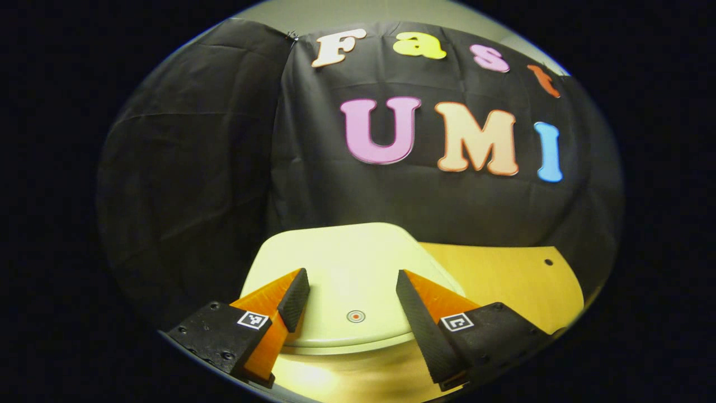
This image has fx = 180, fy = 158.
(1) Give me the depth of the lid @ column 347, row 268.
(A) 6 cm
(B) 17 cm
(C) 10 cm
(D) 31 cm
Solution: (B) 17 cm
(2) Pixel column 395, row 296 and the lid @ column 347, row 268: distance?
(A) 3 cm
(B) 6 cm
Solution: (B) 6 cm
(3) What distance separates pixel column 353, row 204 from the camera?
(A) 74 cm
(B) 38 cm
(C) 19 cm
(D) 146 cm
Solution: (A) 74 cm
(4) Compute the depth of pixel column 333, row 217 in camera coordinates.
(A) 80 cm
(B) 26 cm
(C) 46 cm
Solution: (A) 80 cm
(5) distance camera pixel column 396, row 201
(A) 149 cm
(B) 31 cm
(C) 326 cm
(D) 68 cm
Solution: (D) 68 cm
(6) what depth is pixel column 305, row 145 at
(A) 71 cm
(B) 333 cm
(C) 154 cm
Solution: (A) 71 cm
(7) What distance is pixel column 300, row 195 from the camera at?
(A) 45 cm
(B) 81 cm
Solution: (B) 81 cm
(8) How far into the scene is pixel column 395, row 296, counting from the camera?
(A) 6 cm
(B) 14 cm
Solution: (B) 14 cm
